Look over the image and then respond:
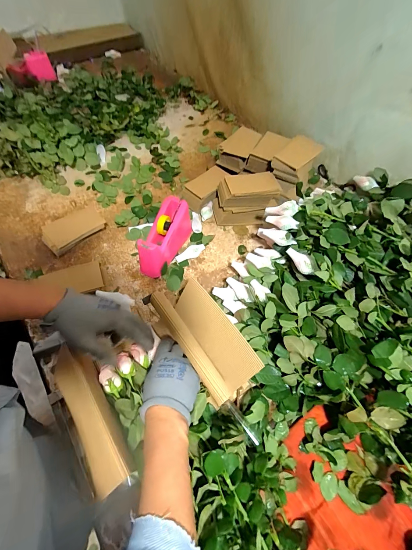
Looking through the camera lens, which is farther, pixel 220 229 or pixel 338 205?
pixel 220 229

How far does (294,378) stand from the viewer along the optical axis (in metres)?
0.49

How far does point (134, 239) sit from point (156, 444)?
1.784 feet

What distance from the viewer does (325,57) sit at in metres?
0.90

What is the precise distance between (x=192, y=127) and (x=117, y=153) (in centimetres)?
32.9

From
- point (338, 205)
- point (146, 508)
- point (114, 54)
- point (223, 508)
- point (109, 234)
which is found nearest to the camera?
point (146, 508)

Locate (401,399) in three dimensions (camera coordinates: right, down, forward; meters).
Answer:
(0.325, 0.206, 0.413)

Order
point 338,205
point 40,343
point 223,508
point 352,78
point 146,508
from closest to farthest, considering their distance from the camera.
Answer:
point 146,508 → point 223,508 → point 40,343 → point 338,205 → point 352,78

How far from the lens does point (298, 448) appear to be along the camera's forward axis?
485 mm

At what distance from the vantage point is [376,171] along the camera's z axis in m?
0.71

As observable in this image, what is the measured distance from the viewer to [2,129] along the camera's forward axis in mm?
813

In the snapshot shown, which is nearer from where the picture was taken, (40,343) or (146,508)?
(146,508)

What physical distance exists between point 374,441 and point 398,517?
0.11 metres

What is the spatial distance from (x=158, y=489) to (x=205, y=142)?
1.04m

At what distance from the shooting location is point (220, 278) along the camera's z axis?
67.0 centimetres

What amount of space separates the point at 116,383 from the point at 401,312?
563mm

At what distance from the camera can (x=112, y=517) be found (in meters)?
0.41

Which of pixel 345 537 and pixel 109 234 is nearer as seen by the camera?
pixel 345 537

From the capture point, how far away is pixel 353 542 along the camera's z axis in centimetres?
41.4

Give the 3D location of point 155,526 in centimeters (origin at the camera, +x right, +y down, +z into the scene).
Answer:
(-5.2, 25.9, 25.7)

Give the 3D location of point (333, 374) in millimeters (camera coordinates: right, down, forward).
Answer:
(235, 184, 459)

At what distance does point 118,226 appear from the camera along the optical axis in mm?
739

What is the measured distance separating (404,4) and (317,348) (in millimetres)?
1077
